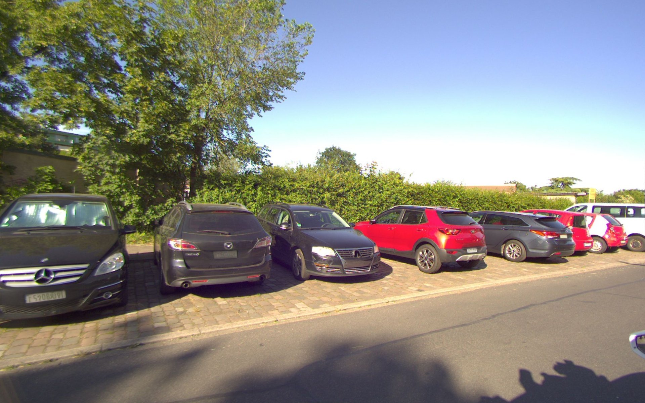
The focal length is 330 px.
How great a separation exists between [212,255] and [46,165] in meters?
7.79

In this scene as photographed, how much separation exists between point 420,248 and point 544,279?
2.63m

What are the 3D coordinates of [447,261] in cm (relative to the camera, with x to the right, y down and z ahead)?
(333, 149, 895)

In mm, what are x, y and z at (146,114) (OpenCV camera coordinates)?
(-4774, -2295, 8849)

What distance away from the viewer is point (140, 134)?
917 cm

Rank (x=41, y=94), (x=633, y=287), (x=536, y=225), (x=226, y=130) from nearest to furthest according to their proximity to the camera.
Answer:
(x=633, y=287) → (x=41, y=94) → (x=536, y=225) → (x=226, y=130)

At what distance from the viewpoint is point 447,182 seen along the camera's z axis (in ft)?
57.0

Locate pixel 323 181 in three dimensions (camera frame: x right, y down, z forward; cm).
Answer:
(-6, -85, 1302)

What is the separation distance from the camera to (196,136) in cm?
1086

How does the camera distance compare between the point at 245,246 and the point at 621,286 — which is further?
the point at 621,286

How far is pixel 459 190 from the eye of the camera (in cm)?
1775

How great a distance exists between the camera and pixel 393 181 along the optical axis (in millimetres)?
15314

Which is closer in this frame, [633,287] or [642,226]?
[633,287]

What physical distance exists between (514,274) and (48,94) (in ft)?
39.4

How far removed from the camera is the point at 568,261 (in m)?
9.68

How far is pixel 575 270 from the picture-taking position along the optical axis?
8.45 m

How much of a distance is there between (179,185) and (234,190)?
2.28m

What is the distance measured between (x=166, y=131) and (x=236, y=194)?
9.31ft

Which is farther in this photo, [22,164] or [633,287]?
[22,164]

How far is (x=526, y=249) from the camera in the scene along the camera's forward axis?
9.60 meters

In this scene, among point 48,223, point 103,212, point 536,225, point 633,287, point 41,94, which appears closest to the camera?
point 48,223

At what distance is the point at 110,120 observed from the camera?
8977 mm

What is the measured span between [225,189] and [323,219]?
4.15 meters
